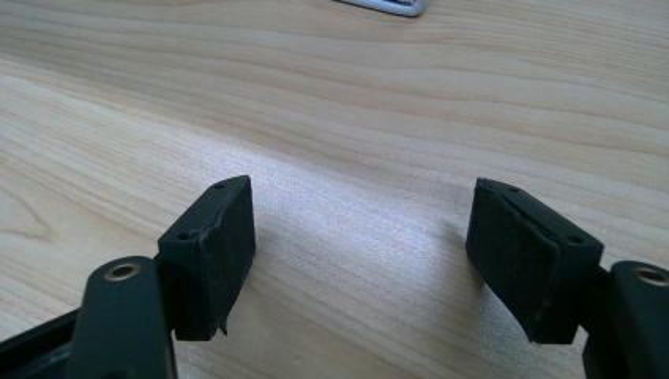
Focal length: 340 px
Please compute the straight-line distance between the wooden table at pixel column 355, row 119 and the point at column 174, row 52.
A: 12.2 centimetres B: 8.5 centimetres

B

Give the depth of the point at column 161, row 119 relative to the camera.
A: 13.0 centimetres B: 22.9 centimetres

A

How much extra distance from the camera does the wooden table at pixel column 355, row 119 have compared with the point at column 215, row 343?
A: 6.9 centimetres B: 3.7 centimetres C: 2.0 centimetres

B

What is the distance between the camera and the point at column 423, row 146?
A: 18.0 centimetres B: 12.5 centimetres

B

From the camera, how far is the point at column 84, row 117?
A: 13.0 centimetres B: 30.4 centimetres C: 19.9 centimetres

A

